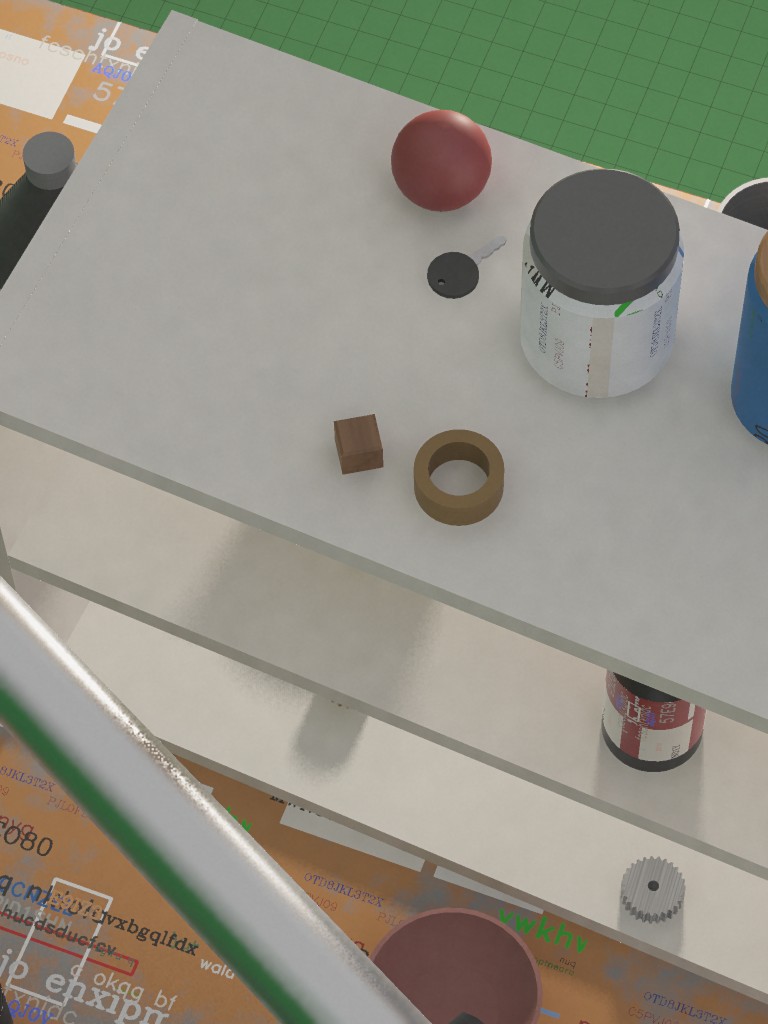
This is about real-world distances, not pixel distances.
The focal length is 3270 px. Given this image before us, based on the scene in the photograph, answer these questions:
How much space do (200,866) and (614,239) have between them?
0.383 m

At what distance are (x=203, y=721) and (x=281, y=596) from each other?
0.187m

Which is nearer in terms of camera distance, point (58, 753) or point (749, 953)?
point (58, 753)

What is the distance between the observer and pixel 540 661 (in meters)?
1.856

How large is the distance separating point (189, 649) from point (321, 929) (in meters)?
0.548

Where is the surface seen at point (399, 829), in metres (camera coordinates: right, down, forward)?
(0.009, 0.194, 2.000)

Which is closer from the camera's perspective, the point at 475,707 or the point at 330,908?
the point at 475,707

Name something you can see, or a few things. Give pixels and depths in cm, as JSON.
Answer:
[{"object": "key", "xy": [459, 270], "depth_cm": 176.8}, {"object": "ball", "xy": [441, 160], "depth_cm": 174.6}]

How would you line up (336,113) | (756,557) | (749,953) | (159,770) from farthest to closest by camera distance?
(749,953) > (336,113) > (756,557) > (159,770)

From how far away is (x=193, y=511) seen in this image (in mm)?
1906

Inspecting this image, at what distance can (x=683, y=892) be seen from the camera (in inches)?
77.30

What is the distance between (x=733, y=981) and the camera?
1953 mm

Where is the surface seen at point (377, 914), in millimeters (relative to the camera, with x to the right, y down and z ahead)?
(-4, 245, 1991)

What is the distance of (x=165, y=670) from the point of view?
6.741ft

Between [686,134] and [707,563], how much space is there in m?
1.541

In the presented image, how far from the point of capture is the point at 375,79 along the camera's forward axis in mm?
3205

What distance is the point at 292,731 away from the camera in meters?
2.033

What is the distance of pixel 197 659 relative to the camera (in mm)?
2058
